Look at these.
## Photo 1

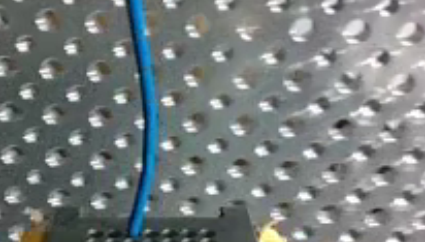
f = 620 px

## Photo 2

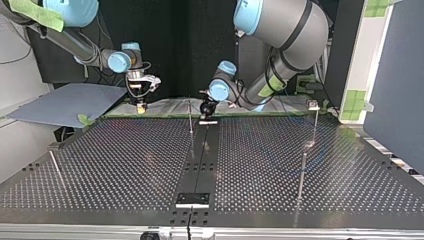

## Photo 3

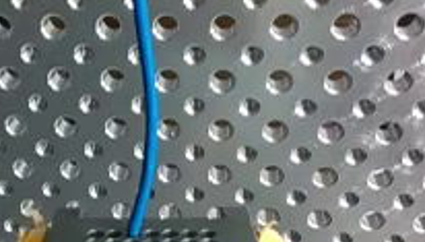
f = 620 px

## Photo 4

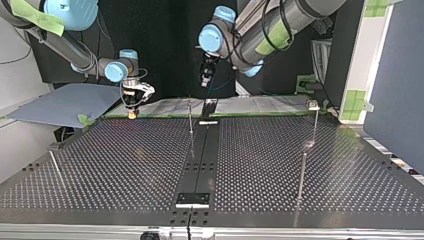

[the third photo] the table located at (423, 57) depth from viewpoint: 8.8 inches
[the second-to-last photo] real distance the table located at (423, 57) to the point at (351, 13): 1.2 inches
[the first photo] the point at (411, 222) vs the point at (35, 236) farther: the point at (411, 222)
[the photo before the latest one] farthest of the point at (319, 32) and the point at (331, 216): the point at (331, 216)
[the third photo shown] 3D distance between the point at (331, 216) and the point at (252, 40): 3.2 inches
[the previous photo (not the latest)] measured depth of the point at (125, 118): 9.3 inches
